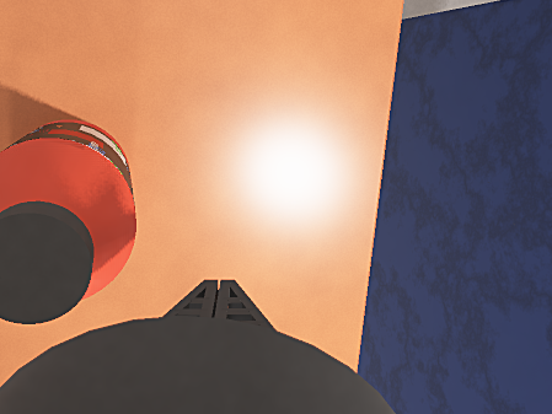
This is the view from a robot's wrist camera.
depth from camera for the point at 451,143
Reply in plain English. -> Somewhere near 0.750 meters.
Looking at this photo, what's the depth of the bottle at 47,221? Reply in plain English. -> Looks like 0.129 meters.
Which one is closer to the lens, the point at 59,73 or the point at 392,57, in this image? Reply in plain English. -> The point at 59,73 is nearer the lens.
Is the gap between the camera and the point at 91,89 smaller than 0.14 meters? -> no
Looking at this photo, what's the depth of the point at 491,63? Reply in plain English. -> About 0.675 meters.
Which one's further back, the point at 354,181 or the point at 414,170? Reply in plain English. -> The farther one is the point at 414,170.
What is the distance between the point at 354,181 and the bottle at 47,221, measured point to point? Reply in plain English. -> It comes to 0.195 meters.
